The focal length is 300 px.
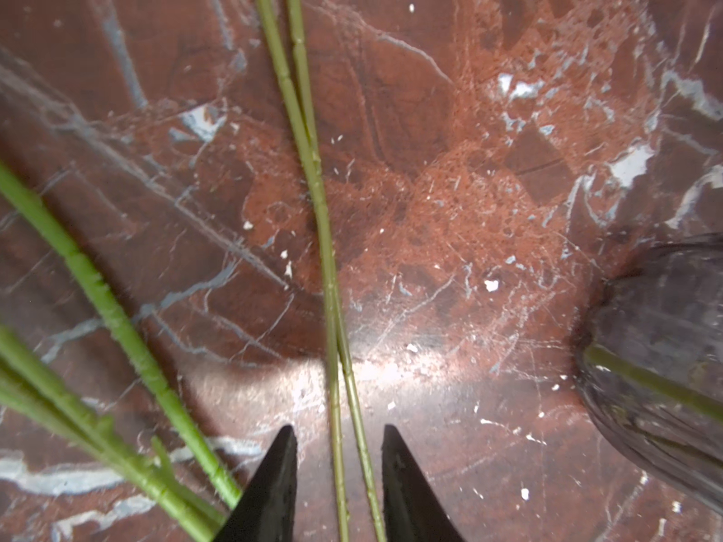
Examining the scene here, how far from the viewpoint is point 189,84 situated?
0.294 feet

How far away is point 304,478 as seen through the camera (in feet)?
0.42

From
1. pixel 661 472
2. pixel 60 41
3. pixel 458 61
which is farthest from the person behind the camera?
pixel 661 472

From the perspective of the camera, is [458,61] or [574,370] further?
[574,370]

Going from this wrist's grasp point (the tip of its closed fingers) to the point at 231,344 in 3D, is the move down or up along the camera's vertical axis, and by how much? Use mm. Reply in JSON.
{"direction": "up", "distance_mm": 25}

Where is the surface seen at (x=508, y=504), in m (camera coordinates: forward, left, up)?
(0.165, -0.076, -0.114)

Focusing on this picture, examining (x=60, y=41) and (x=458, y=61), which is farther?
(x=458, y=61)

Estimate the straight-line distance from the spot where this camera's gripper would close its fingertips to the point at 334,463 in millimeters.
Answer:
47

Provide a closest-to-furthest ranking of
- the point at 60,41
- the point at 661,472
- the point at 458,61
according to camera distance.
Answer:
the point at 60,41 → the point at 458,61 → the point at 661,472

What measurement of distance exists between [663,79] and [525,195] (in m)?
0.07

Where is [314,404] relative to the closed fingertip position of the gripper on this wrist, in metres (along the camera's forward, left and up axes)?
(0.029, 0.011, 0.000)

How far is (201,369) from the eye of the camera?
10.8 centimetres

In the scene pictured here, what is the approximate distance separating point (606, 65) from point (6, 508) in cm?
27.4

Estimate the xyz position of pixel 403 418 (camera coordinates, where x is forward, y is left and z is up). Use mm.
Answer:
(136, -18, -61)

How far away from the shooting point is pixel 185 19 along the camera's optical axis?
0.09m

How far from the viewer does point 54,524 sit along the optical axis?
0.10 metres

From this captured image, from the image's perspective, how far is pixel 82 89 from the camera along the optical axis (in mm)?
83

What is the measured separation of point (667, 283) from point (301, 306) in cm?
14.2

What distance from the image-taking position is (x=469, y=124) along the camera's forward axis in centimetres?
11.7

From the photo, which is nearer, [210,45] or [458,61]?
[210,45]

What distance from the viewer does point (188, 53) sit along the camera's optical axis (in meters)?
0.09

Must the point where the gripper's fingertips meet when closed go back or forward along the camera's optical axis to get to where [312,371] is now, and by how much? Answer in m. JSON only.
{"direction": "forward", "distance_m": 0.026}

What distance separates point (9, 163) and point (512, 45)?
0.17 m

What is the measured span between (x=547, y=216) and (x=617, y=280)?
45mm

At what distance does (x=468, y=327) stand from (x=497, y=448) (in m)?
0.07

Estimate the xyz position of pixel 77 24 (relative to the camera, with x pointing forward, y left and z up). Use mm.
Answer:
(79, 80, 65)

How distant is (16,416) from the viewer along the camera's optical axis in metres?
0.09
